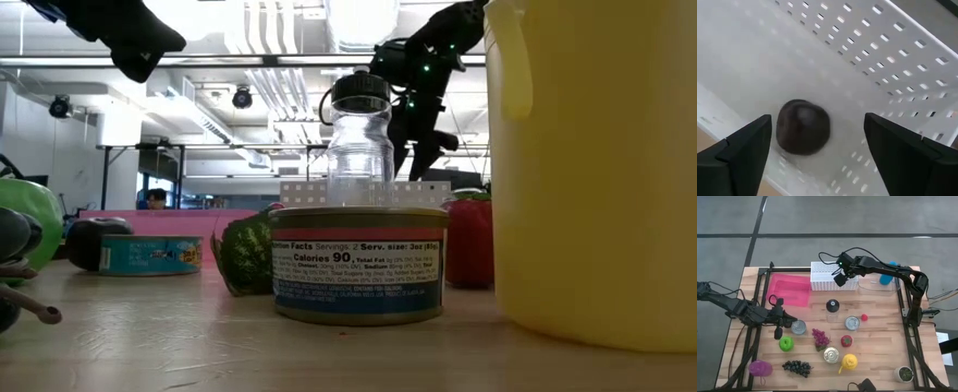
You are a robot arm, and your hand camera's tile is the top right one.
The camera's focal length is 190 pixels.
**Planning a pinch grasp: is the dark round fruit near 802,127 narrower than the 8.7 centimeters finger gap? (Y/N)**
Y

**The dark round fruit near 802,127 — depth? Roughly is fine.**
Roughly 8 inches

